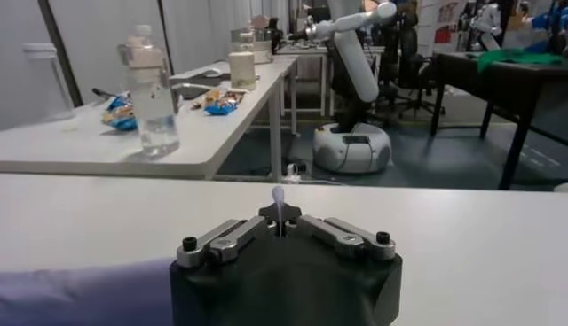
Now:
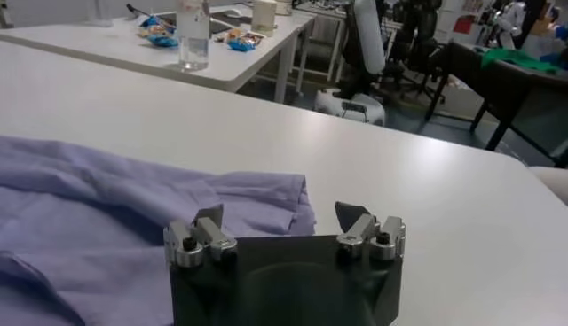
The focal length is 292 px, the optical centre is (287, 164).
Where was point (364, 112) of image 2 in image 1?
[367, 142]
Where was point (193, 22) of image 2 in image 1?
[150, 100]
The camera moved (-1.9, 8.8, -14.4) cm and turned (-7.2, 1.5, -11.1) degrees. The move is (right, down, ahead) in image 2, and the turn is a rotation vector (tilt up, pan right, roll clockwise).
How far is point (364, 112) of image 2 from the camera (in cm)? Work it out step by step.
In image 1: (367, 142)
Lens distortion: small
Without the rotation = (367, 142) rotated by (7.2, -1.5, 11.1) degrees = (366, 120)
Disparity in y = 120 − 112 = 8 px, too small to triangulate
Depth by eye ≈ 217.9 cm
